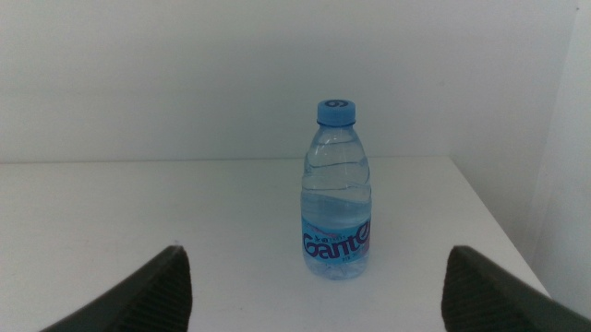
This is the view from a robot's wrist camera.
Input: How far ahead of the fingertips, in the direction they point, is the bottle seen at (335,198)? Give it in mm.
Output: Something like 226 millimetres.
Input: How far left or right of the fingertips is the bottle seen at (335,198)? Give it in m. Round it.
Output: From here, 0.03 metres right.
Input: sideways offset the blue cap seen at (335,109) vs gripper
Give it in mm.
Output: 26 millimetres right.
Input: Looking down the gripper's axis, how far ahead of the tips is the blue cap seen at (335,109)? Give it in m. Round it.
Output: 0.23 metres more.
